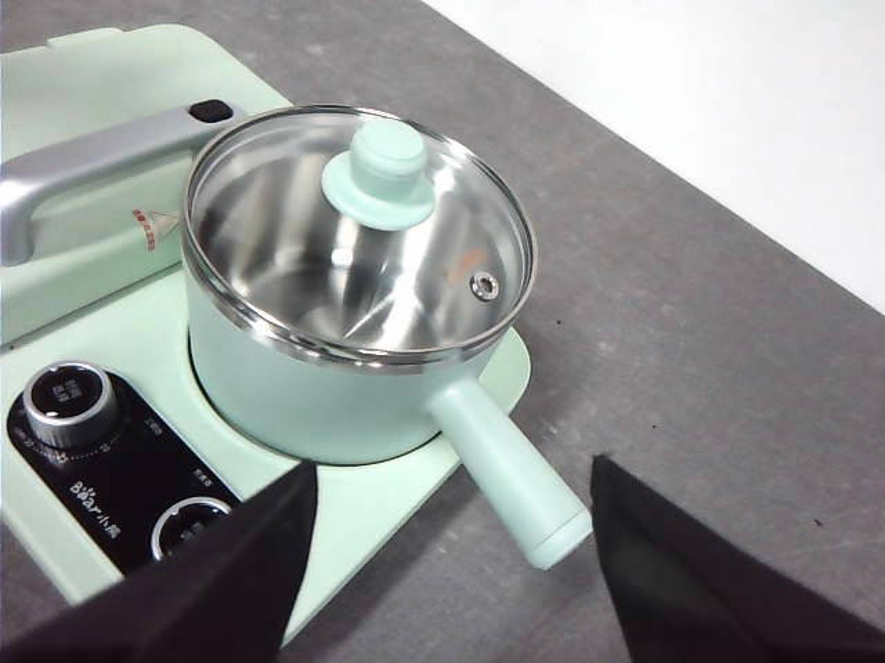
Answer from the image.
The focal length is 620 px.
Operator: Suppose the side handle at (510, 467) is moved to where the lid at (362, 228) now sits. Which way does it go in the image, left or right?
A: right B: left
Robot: B
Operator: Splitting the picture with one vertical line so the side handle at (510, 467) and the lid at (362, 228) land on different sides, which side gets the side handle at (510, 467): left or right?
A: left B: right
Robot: B
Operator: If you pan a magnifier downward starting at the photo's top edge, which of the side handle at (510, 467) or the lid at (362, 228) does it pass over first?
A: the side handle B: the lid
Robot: B
